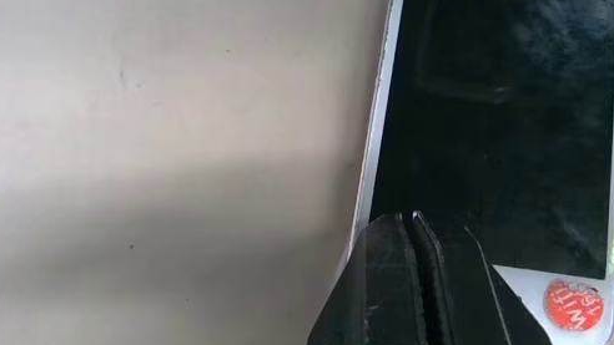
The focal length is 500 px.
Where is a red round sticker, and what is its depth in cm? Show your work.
Location: (573, 305)
Edges: (545, 300), (602, 314)
Apparent size = sqrt((602 - 545)^2 + (314 - 300)^2) = 59 px
Real size ≈ 1.1 cm
Distance from the camera = focal length * real size / apparent size = 500 * 1.1 / 59 = 9.3 cm
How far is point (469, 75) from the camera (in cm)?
11.4
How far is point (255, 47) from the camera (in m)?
0.13
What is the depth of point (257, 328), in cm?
10.5
